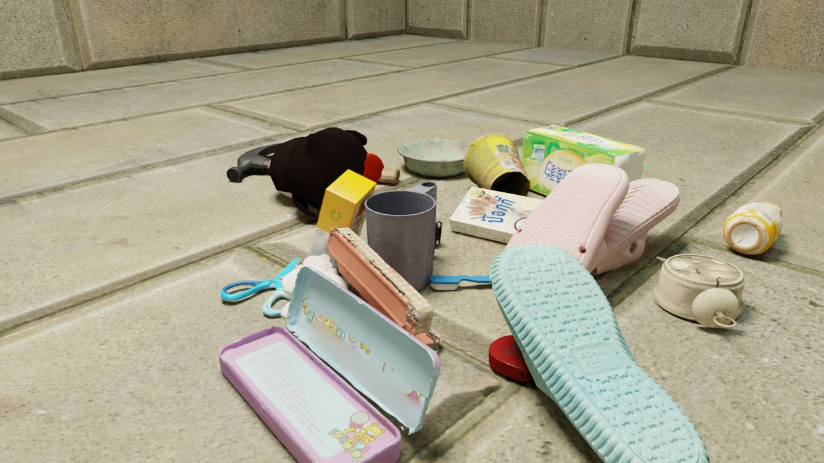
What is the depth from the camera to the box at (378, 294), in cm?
64.0
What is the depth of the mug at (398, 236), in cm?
73.1
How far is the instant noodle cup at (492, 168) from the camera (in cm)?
97.8
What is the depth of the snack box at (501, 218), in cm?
85.1
